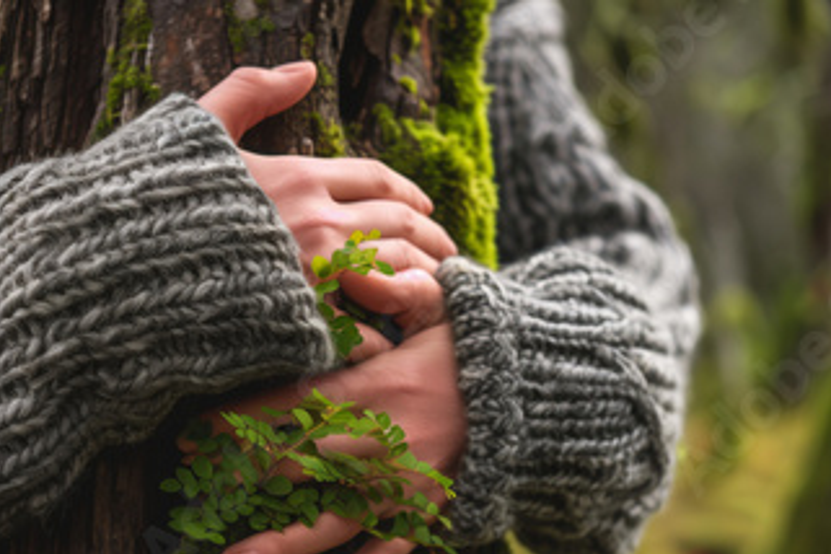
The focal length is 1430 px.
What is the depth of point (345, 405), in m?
0.606
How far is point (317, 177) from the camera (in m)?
0.631
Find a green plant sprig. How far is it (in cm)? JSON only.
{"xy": [332, 475], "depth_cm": 60.3}
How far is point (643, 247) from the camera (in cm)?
82.0
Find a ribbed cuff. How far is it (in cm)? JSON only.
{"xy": [485, 399], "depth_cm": 63.5}
